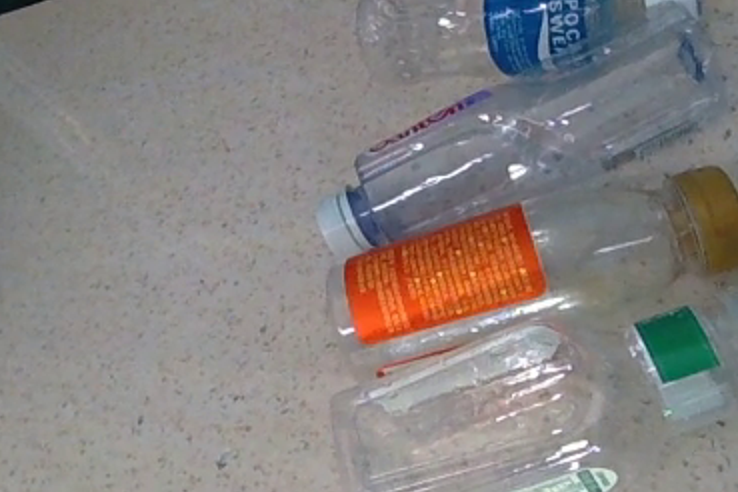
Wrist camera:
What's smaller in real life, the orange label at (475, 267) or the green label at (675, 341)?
The green label
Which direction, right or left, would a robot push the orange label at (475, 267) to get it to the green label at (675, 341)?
Right
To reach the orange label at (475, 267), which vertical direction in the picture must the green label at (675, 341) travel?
Up
